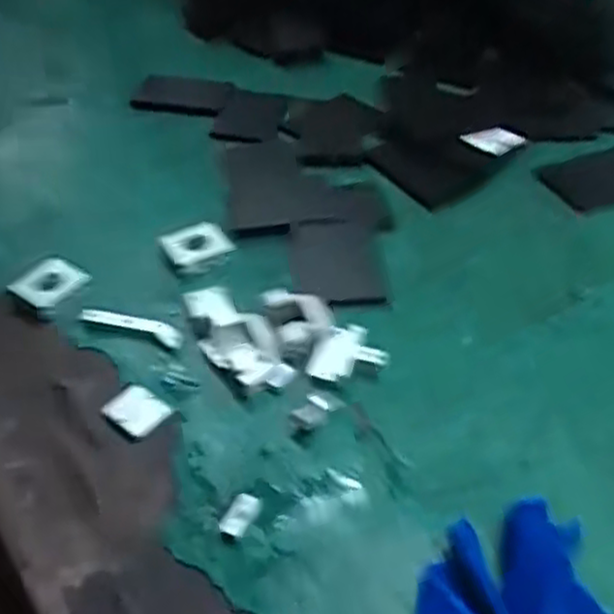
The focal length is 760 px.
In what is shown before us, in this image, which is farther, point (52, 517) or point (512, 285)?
point (512, 285)

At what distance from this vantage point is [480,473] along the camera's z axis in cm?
61.4

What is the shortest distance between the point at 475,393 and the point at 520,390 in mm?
42

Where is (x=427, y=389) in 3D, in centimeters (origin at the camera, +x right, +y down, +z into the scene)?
(10.5, 7.2, 66.9)

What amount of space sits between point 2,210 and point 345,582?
2.124 feet

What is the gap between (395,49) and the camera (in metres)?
1.04

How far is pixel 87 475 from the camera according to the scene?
62.6cm

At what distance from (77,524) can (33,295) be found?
10.42 inches

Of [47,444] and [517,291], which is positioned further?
[517,291]

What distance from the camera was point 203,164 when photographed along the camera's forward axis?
3.189 feet

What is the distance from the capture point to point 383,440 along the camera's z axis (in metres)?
0.64

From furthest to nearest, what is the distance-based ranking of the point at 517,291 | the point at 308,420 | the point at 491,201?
the point at 491,201 → the point at 517,291 → the point at 308,420

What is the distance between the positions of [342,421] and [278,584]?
149 millimetres

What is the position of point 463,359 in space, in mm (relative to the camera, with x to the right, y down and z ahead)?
(143, 48, 701)

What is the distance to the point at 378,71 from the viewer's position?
1.03 meters

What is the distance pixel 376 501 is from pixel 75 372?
30.0cm

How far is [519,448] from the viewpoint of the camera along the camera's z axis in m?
0.63

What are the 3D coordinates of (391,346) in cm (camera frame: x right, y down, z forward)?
(7.7, 3.6, 69.6)

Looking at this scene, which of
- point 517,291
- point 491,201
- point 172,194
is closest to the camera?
point 517,291

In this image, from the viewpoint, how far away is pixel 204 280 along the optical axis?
749 mm

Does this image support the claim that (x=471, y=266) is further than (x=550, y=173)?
No

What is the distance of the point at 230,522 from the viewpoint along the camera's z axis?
0.58 metres

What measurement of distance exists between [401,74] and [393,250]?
1.012 feet
